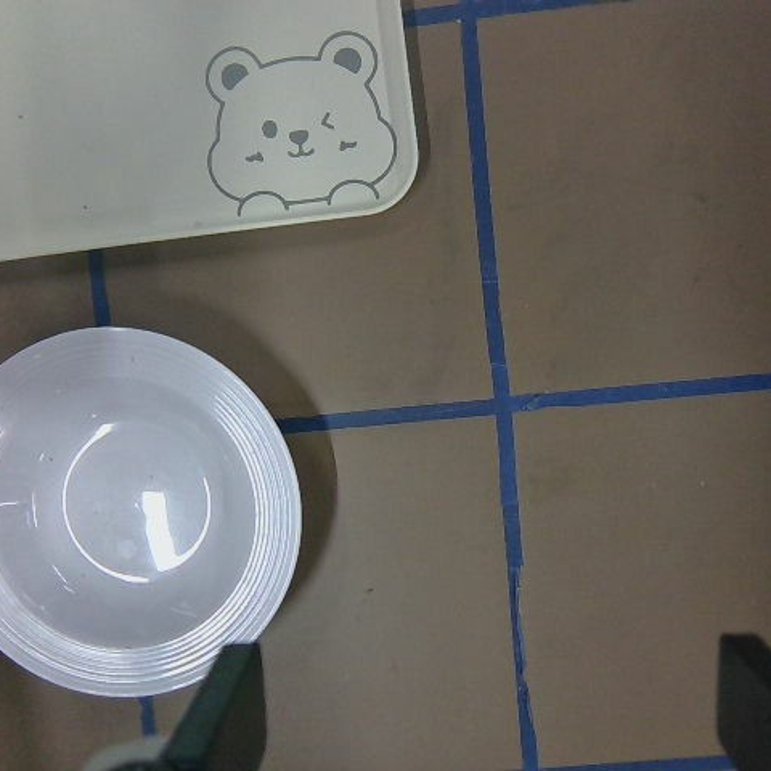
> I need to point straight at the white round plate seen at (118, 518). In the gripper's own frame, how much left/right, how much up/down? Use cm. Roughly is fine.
The in-plane displacement from the gripper axis to the white round plate seen at (118, 518) amounts to 21 cm left and 6 cm down.
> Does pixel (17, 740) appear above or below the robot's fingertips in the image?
In the image, pixel (17, 740) is below the robot's fingertips.
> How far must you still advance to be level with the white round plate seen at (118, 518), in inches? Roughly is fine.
Around 12 in forward.
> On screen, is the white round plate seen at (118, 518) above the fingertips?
Yes.
